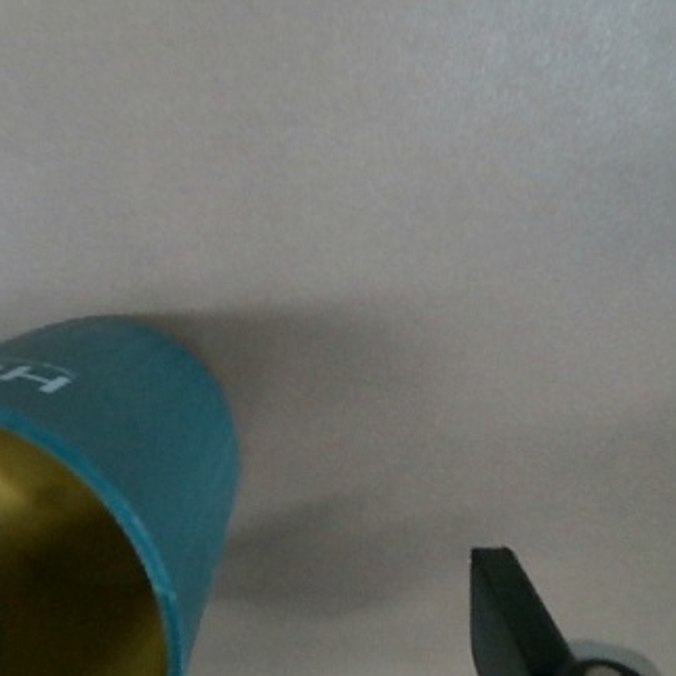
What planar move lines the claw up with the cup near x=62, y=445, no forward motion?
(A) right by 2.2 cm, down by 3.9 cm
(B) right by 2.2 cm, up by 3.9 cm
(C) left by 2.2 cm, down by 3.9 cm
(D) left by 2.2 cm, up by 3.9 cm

D

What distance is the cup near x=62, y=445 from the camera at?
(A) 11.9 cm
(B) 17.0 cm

A

